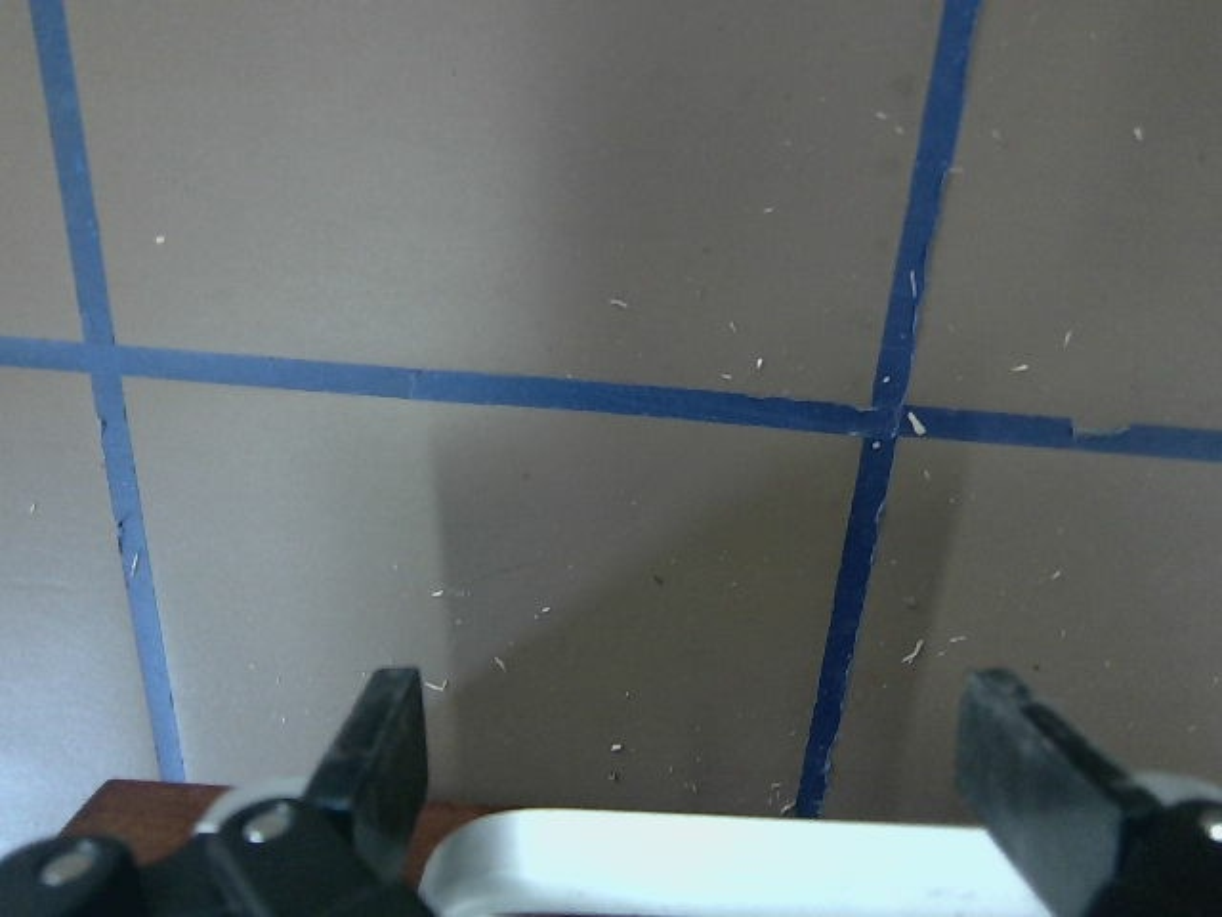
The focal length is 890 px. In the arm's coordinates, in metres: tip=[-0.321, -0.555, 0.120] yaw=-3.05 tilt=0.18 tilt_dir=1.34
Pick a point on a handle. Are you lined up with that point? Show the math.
Handle: at (764, 862)
Going straight down, the gripper lands at: (693, 438)
Offset right in the image ≈ 0.015 m
Offset up in the image ≈ -0.036 m
Image right, in the arm's axes = (cos(yaw), sin(yaw)) = (cos(-3.05), sin(-3.05)) = (-0.996, -0.091)
Image up, in the arm's axes = (-sin(yaw), cos(yaw)) = (0.091, -0.996)
Move = offset right · image right + offset up · image up = 0.015 · (-0.996, -0.091) + (-0.036) · (0.091, -0.996) = (-0.018, 0.034) m
Target = tip + move = (-0.321, -0.555) + (-0.018, 0.034) = (-0.339, -0.521) m
Length of the move = √((-0.018)² + 0.034²) = 0.038 m
Lined up (within 0.02 m)? 0.038 ≥ 0.02, so no
